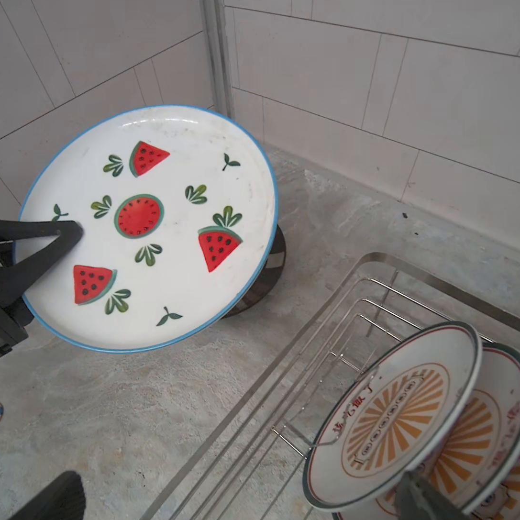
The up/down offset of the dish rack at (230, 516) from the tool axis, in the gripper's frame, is 0.24 meters down.
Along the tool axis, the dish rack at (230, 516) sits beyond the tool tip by 0.14 meters.
